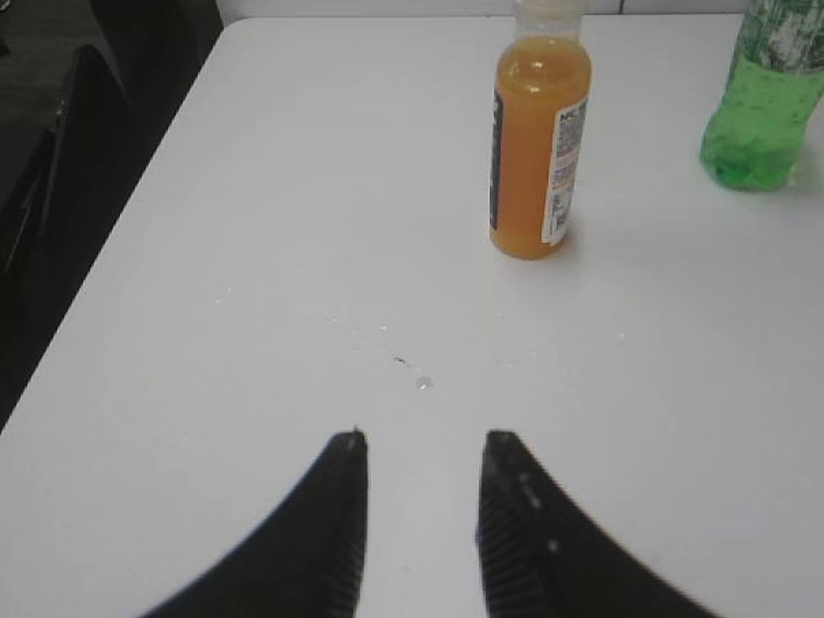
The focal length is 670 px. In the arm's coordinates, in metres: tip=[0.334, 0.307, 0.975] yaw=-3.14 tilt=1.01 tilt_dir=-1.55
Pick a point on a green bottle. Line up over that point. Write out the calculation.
Green bottle: pixel (789, 47)
Going straight down, the gripper lands: below the image
Gap right in the image ≈ 0.209 m
Gap up in the image ≈ 0.309 m
Image right, in the arm's axes = (cos(yaw), sin(yaw)) = (cos(-3.14), sin(-3.14)) = (-1.000, -0.002)
Image up, in the arm's axes = (-sin(yaw), cos(yaw)) = (0.002, -1.000)
Move = gap right × image right + gap up × image up = 0.209 × (-1.000, -0.002) + 0.309 × (0.002, -1.000) = (-0.208, -0.309) m
New position = tip + move = (0.334, 0.307) + (-0.208, -0.309) = (0.126, -0.002) m
Length of the move = √((-0.208)² + (-0.309)²) = 0.372 m
Lined up before moving (within 0.02 m)? 0.372 ≥ 0.02, so no
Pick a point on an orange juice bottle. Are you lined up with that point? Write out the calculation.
Orange juice bottle: pixel (543, 71)
Going straight down, the gripper lands: below the image
Gap right in the image ≈ 0.061 m
Gap up in the image ≈ 0.256 m
Image right, in the arm's axes = (cos(yaw), sin(yaw)) = (cos(-3.14), sin(-3.14)) = (-1.000, -0.002)
Image up, in the arm's axes = (-sin(yaw), cos(yaw)) = (0.002, -1.000)
Move = gap right × image right + gap up × image up = 0.061 × (-1.000, -0.002) + 0.256 × (0.002, -1.000) = (-0.060, -0.256) m
New position = tip + move = (0.334, 0.307) + (-0.060, -0.256) = (0.274, 0.051) m
Length of the move = √((-0.060)² + (-0.256)²) = 0.263 m
Lined up (within 0.02 m)? 0.263 ≥ 0.02, so no
